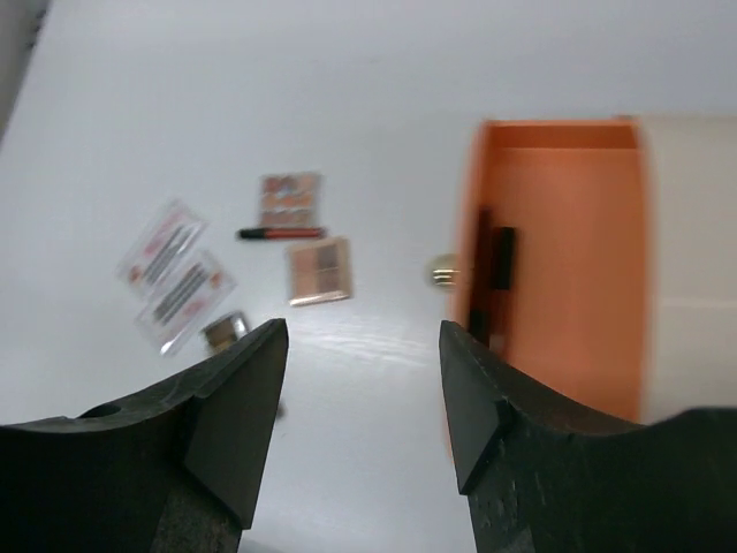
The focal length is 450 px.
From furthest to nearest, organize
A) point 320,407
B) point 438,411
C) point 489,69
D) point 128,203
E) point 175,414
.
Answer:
point 128,203 > point 489,69 > point 320,407 > point 438,411 > point 175,414

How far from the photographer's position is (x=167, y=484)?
6.8 cm

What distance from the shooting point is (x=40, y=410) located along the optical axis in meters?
0.558

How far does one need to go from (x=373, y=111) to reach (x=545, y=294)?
0.350 metres

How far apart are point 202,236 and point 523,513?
545mm

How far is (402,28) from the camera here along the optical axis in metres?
0.546

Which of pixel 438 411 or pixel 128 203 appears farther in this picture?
pixel 128 203

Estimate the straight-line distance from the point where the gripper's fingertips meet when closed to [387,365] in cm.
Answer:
31.9

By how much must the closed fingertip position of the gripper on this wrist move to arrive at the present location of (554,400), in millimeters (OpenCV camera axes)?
(38, 4, -66)

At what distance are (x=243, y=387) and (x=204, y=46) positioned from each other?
65.5 centimetres

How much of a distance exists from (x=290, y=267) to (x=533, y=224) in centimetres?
30.6

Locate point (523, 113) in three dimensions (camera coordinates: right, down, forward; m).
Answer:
(0.155, -0.171, 0.482)

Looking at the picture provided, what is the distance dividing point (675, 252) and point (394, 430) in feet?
1.062

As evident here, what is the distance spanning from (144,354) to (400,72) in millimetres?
452

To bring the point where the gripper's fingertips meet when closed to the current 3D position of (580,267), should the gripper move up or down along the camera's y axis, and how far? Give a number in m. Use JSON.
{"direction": "up", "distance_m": 0.022}

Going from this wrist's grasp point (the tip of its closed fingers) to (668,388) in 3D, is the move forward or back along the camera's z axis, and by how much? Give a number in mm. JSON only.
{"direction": "forward", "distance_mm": 34}

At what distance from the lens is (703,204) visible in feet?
0.619

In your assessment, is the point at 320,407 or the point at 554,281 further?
the point at 320,407

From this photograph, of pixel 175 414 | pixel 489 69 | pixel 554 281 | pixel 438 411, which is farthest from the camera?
pixel 489 69

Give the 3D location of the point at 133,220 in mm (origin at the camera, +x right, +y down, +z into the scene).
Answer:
(-319, -68, 583)

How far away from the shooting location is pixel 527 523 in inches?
2.68

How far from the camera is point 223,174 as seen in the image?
562mm

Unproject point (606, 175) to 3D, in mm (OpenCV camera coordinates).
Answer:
(134, -58, 265)

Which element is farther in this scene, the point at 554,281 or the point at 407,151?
the point at 407,151

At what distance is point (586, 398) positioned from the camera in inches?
9.64

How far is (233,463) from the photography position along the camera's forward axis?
0.097 m

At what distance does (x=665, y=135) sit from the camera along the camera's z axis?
21.3cm
